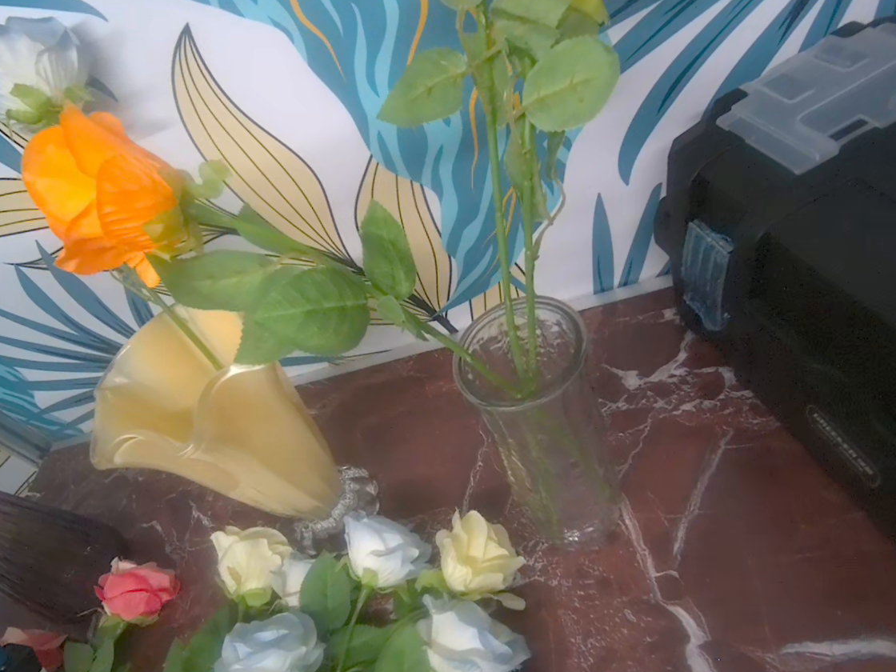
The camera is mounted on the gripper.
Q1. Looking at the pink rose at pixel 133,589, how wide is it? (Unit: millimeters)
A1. 62 millimeters.

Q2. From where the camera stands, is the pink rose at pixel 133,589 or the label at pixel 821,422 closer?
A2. The label.

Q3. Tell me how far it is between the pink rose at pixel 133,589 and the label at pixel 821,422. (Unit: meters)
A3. 0.611 meters.

